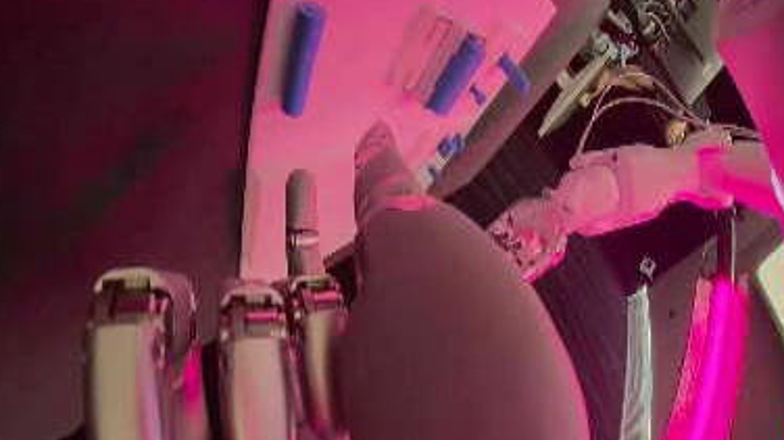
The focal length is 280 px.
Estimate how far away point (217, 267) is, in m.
0.241
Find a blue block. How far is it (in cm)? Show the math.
Location: (457, 74)
Edges: (432, 111), (480, 38)
Span in the image = sqrt((480 - 432)^2 + (111 - 38)^2) = 87 px
Real span: about 6.4 cm
Depth = focal length * real span / span in the image = 280 * 6.4 / 87 = 20.6 cm
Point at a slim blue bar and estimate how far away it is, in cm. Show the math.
Location: (301, 57)
Edges: (289, 115), (312, 3)
Span in the image = sqrt((312 - 289)^2 + (115 - 3)^2) = 114 px
Real span: about 5.0 cm
Depth = focal length * real span / span in the image = 280 * 5.0 / 114 = 12.3 cm
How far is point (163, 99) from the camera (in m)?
0.103
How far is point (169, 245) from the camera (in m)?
0.173
